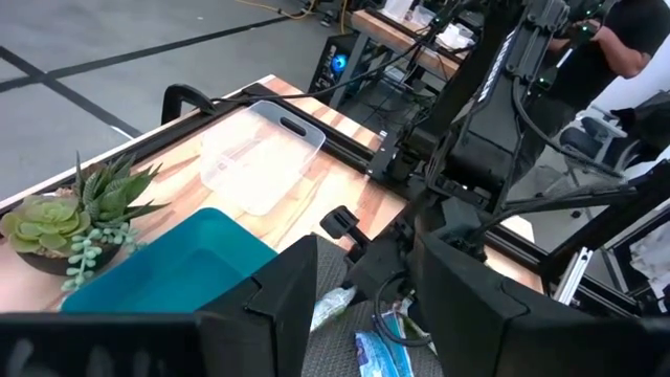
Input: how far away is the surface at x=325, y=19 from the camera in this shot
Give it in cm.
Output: Approximately 422.5 cm.
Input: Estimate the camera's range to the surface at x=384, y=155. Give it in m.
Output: Approximately 0.753 m.
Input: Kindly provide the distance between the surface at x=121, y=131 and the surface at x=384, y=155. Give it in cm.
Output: Approximately 157.3 cm.
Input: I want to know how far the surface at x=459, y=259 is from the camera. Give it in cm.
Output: Approximately 8.5 cm.
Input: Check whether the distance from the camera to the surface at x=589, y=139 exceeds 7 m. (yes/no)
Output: No.
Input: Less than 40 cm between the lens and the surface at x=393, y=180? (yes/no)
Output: No.
